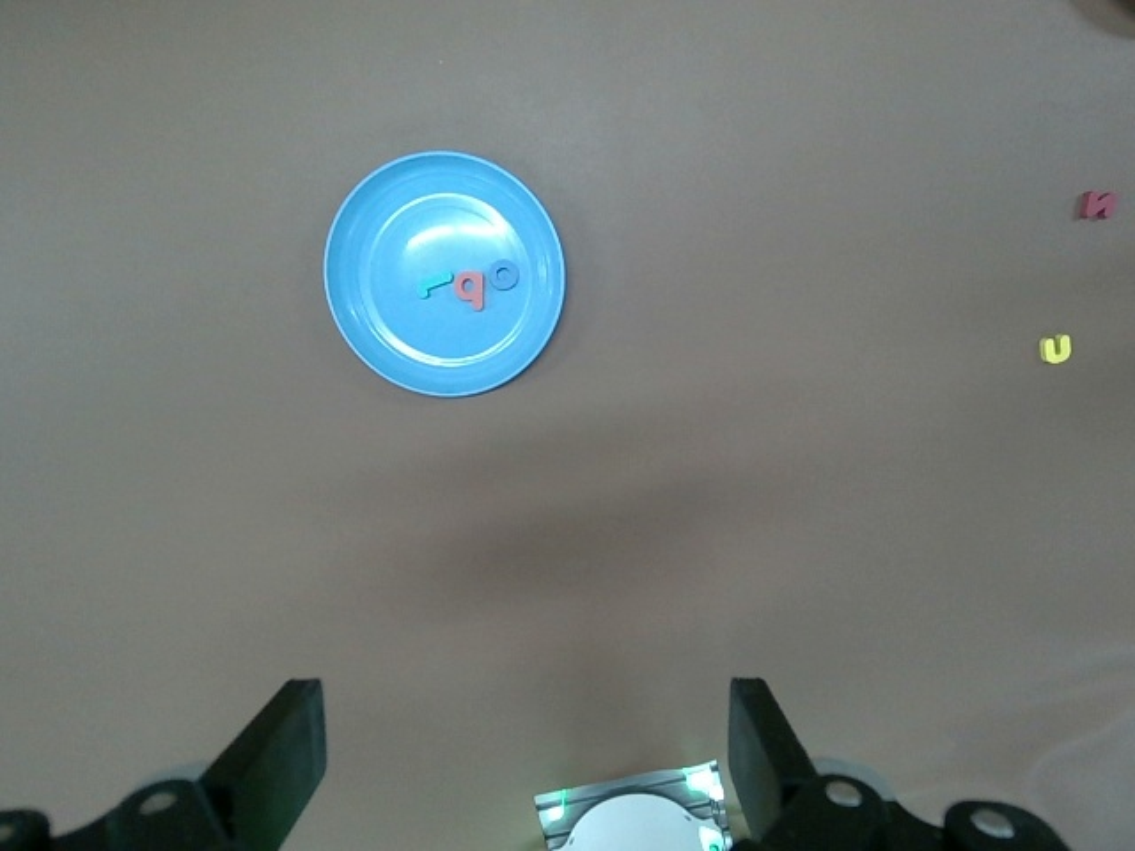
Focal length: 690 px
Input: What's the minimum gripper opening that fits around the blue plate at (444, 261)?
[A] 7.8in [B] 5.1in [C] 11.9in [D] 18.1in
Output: A
